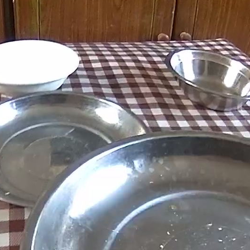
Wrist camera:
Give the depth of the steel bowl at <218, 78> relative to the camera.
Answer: 24 inches.
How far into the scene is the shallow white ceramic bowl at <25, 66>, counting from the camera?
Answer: 21 inches.
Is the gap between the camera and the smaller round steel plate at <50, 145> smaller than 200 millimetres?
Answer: No.
